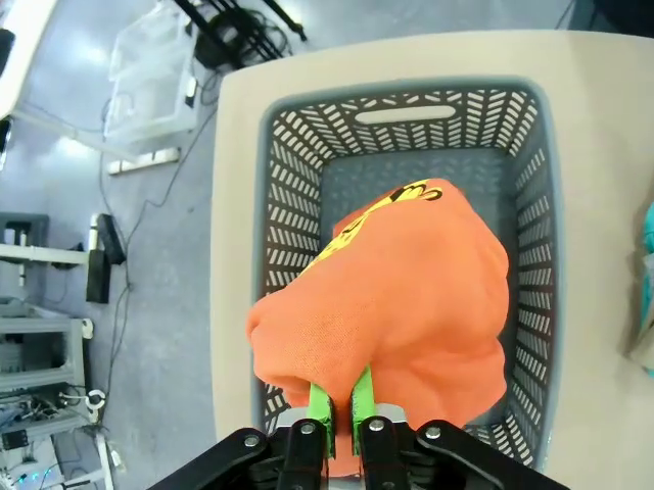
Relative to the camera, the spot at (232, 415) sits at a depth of 41 cm.
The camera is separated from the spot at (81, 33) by 207 cm.
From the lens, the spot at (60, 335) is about 155 cm away.
